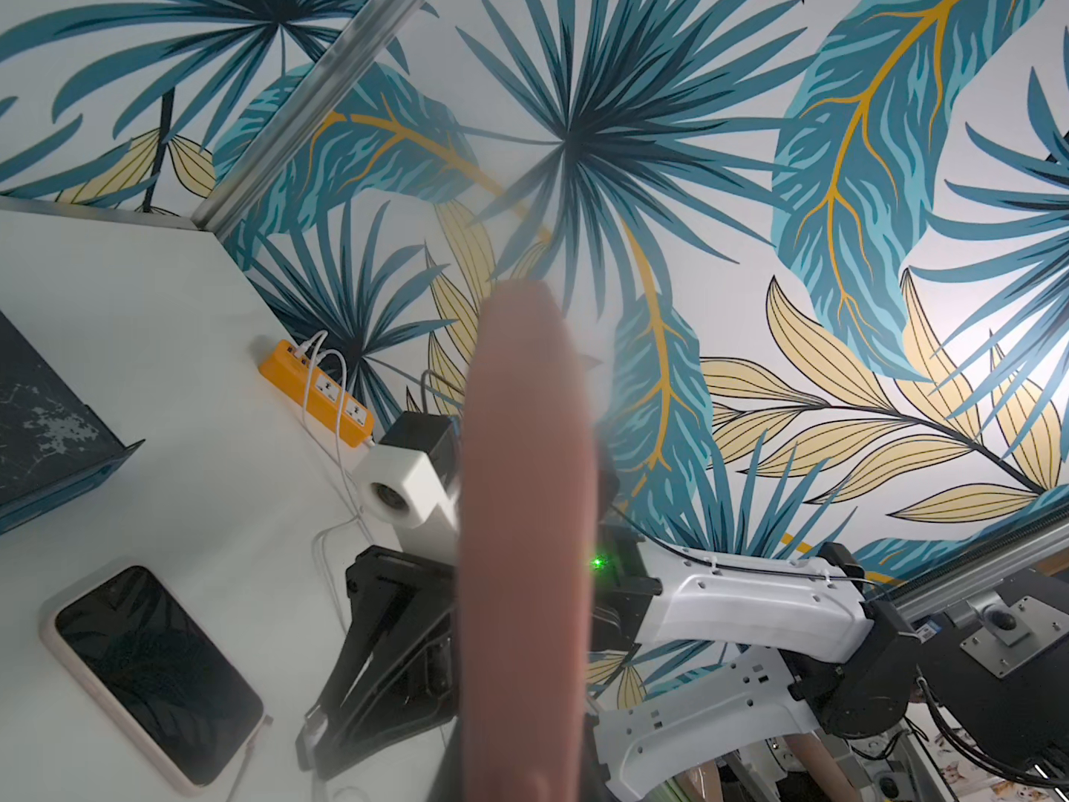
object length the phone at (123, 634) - 148 millimetres.
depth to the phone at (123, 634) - 342 millimetres.
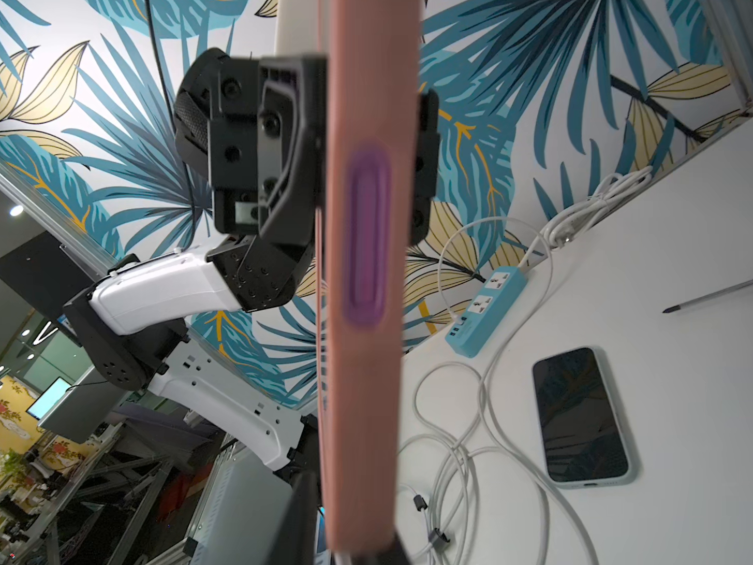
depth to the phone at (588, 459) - 339 millimetres.
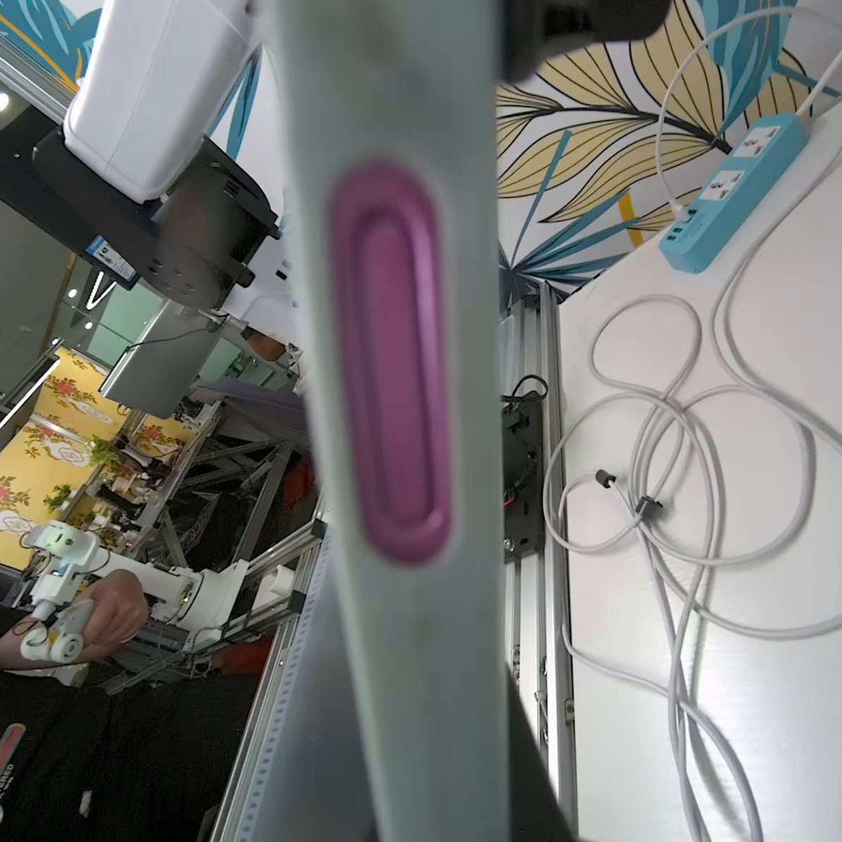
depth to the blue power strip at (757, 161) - 468 millimetres.
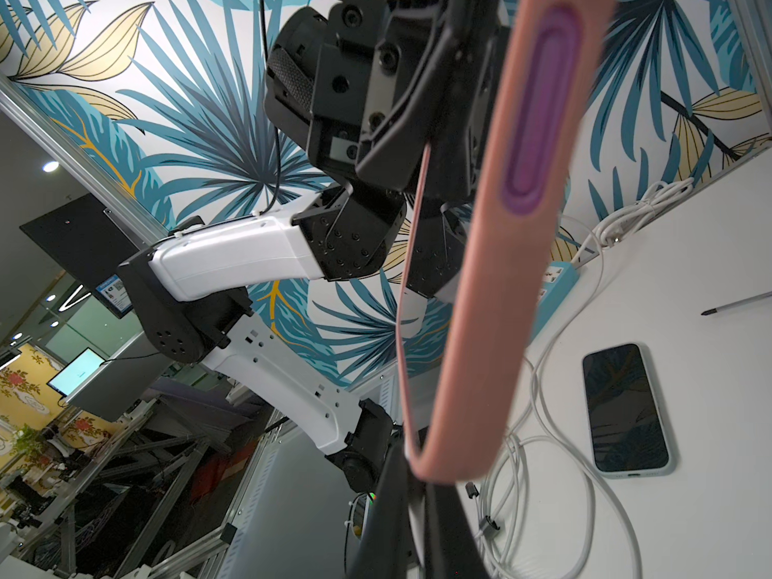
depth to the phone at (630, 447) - 360 millimetres.
